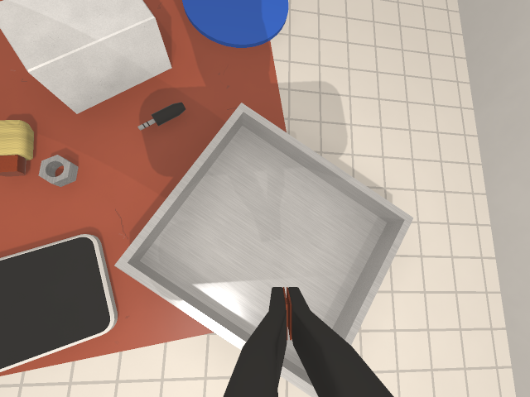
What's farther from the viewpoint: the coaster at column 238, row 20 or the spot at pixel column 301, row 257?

the coaster at column 238, row 20

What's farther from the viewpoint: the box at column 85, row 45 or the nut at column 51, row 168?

the nut

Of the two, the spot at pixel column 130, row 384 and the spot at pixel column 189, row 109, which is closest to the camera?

the spot at pixel column 130, row 384

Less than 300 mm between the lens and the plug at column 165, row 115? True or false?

true

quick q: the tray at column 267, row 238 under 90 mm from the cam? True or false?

false

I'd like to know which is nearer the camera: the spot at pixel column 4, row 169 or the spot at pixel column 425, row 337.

the spot at pixel column 4, row 169

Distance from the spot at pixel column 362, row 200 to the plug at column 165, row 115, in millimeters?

174 mm

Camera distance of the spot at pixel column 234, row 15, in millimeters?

233 mm

